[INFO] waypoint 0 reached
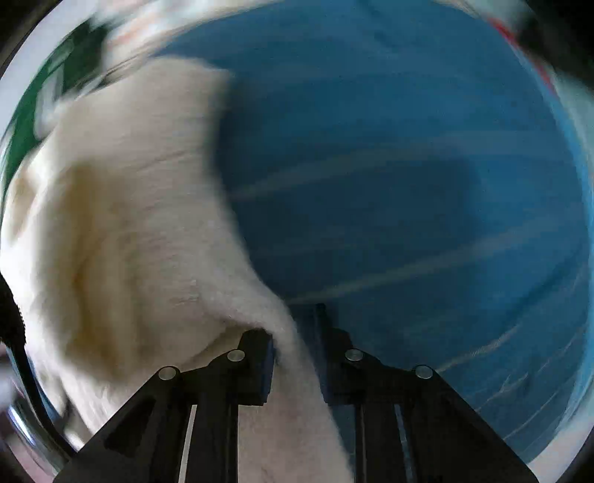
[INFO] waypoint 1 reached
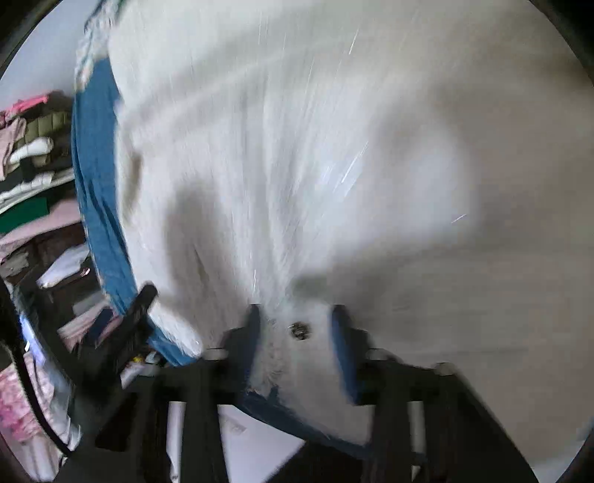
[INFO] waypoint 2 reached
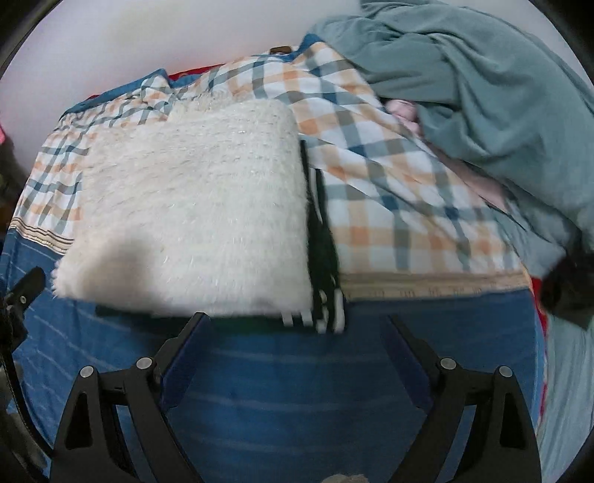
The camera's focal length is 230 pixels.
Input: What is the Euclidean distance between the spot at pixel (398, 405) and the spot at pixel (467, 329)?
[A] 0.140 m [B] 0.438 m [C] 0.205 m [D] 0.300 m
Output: C
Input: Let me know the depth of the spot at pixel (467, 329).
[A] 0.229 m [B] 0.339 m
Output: B
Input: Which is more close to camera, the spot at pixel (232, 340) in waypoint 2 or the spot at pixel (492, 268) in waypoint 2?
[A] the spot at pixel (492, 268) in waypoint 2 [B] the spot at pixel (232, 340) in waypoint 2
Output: B
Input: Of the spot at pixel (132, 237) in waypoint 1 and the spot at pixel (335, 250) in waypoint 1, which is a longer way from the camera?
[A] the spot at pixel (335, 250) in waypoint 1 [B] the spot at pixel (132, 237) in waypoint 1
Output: B
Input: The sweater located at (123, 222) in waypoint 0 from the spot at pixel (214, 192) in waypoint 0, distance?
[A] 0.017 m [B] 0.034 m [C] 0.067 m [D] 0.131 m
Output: C
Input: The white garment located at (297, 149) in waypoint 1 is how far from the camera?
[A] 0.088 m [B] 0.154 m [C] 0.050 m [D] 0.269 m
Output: A
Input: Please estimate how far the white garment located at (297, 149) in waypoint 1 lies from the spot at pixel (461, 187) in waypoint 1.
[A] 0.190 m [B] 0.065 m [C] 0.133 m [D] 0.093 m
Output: B
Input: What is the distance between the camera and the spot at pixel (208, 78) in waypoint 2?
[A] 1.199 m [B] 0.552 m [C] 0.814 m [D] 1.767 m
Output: B
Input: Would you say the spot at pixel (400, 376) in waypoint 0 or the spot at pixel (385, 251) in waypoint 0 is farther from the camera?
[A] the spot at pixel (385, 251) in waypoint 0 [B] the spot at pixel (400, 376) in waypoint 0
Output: A
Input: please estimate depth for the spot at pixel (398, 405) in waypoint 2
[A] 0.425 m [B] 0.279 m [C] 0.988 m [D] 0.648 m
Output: B
